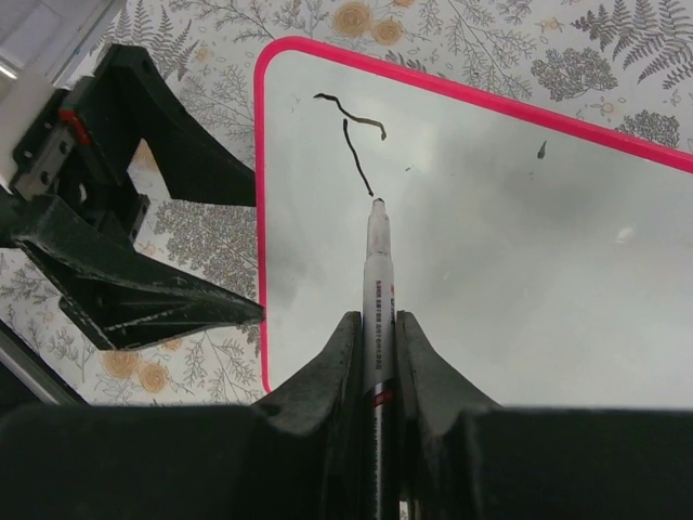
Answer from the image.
(1) How far does the camera sit from the spot at [504, 61] in cm?
Solution: 42.7
(2) Distance of the spot at [504, 61] relative to the spot at [592, 114] in cm?
Solution: 9.5
(3) Depth-wise, the spot at [393, 79] or the spot at [682, 176]: which comes first?
Solution: spot at [682, 176]
(4) Which one's further back, the spot at [436, 417] or the spot at [577, 288]?
Solution: spot at [577, 288]
(5) Compare the spot at [656, 330] with the spot at [592, 114]: which one is closer to the camera?
Solution: spot at [656, 330]
